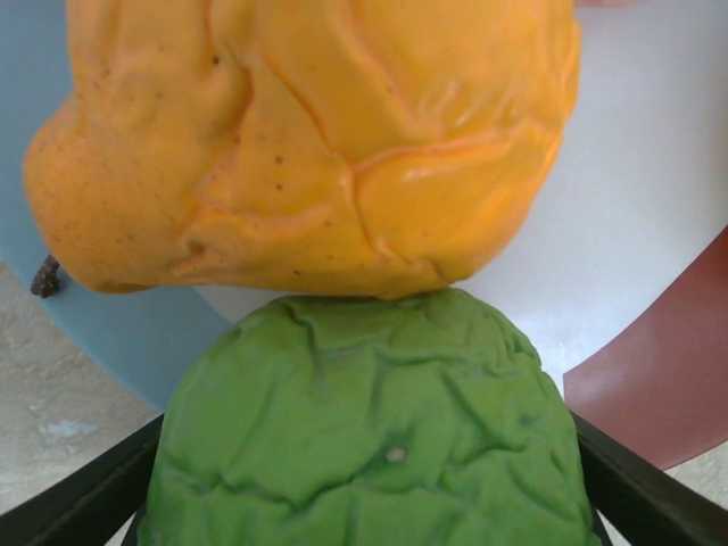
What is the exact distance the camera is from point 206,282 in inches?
2.53

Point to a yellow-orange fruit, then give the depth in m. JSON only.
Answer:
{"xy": [306, 148], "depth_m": 0.046}

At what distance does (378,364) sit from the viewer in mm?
65

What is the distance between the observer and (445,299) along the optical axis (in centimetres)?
7.6

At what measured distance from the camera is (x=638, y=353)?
0.114 m

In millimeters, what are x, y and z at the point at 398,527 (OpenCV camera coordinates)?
(5, 31, 53)

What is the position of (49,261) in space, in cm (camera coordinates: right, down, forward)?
(-6.6, -0.2, 9.4)

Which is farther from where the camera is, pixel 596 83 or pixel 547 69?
pixel 596 83

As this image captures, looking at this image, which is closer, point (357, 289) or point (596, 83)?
point (357, 289)

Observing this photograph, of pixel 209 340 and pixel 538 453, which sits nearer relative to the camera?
pixel 538 453

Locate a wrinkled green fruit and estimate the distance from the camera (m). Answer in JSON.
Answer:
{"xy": [365, 421], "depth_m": 0.060}

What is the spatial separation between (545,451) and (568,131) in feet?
0.243

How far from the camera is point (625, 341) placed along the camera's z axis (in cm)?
11.3

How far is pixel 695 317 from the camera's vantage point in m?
0.113

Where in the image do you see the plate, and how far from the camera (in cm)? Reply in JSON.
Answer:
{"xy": [650, 215], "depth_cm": 10.8}

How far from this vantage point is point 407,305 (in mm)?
73

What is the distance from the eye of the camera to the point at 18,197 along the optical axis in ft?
0.313

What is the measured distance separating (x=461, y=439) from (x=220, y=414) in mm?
34

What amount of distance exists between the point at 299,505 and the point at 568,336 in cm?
8.3

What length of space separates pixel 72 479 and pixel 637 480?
8.6 centimetres
